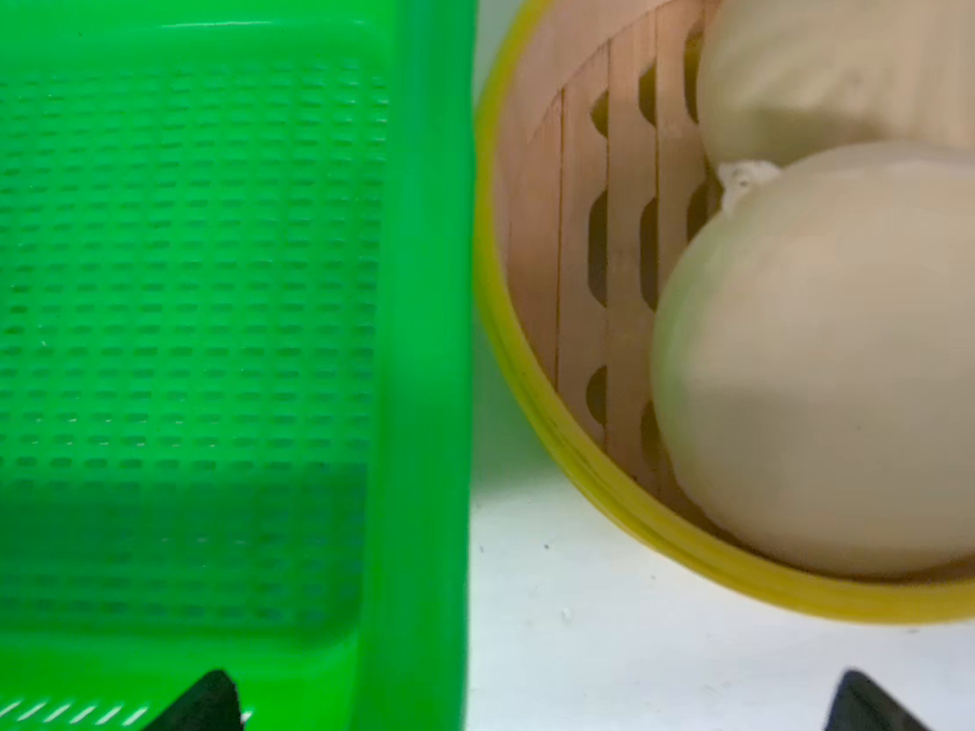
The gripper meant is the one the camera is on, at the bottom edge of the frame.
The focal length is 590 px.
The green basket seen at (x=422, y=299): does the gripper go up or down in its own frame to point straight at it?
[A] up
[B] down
A
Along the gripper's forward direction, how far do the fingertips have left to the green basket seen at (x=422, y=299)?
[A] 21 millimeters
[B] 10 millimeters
A
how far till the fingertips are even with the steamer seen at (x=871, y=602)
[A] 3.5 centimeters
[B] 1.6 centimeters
B
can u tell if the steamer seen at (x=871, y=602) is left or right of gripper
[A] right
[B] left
A
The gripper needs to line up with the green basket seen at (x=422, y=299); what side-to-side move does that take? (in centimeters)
Left 1.7 centimeters.
